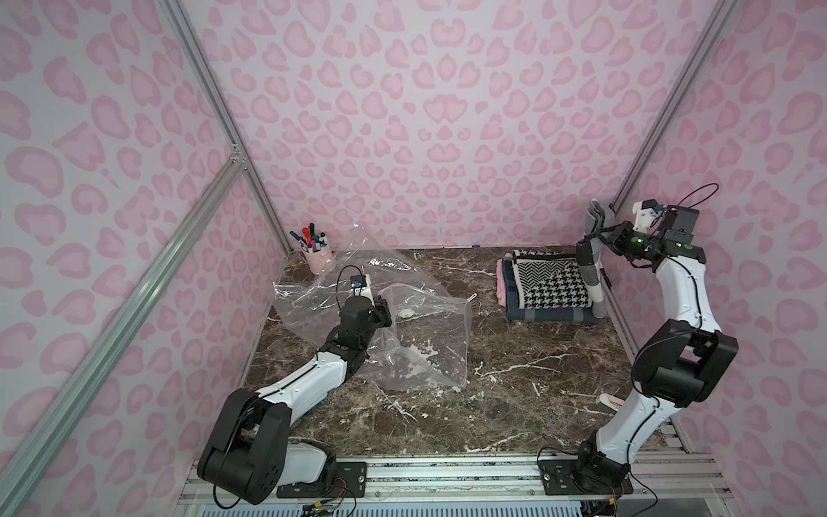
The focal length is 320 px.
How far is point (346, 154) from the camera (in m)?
0.989
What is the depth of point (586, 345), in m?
0.972
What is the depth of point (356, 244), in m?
1.144
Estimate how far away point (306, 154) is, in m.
0.985
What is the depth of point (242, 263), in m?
1.001
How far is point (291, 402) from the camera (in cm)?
47.2
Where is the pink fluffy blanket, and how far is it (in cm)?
(500, 289), 107.1 cm
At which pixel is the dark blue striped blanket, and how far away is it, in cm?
(512, 300), 102.3 cm
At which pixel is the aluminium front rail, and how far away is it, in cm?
(666, 482), 74.4 cm
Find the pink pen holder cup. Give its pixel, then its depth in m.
(322, 262), 1.102 m
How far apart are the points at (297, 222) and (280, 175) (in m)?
0.194
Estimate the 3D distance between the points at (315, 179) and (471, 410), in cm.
84.7
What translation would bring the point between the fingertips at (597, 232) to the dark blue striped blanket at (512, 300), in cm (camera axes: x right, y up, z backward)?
-19.2, -19.6, -14.4
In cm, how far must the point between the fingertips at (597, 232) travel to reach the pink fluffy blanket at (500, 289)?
33.5
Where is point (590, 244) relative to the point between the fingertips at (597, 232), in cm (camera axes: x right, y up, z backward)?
-4.7, -3.6, 5.2
